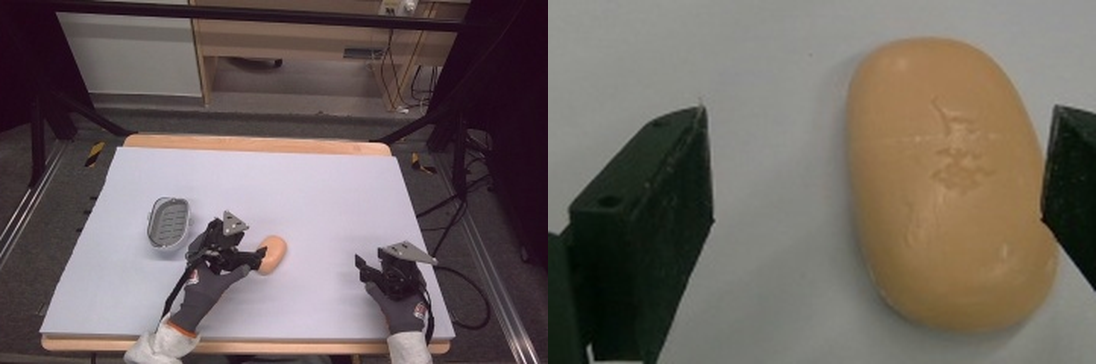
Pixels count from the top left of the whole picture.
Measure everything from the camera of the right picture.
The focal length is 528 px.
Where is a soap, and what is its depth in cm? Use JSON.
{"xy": [949, 180], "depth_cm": 14.3}
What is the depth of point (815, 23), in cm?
20.2
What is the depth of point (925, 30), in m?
0.20
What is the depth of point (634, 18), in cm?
19.9
